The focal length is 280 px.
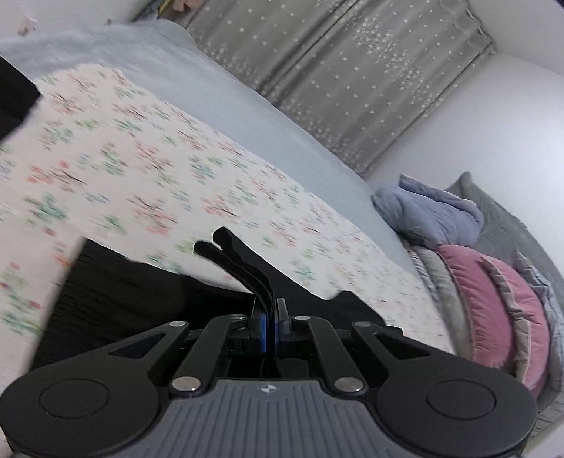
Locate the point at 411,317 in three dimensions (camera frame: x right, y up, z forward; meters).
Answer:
(0.307, -0.204, 0.571)

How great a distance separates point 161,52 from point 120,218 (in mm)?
701

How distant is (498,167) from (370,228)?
149.2cm

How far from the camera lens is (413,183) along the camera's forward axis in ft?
4.65

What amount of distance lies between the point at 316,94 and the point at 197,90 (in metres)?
1.73

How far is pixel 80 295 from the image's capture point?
141mm

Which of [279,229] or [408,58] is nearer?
[279,229]

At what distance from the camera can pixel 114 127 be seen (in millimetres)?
277

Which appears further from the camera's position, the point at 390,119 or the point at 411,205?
the point at 390,119

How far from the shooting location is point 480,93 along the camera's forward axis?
1796 millimetres

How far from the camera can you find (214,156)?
1.334ft

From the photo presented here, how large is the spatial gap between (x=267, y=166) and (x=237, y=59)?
5.917 feet

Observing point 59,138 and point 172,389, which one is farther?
point 59,138

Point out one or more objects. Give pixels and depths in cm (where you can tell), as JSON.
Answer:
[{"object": "bed", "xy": [211, 84]}, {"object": "floral sheet", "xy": [148, 165], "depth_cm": 28.2}]

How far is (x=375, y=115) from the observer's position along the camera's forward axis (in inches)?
86.26

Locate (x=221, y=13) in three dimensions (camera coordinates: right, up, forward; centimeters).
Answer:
(-44.0, 166.3, 159.3)

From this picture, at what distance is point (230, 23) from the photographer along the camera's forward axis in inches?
64.97

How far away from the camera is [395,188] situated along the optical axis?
1.26 m
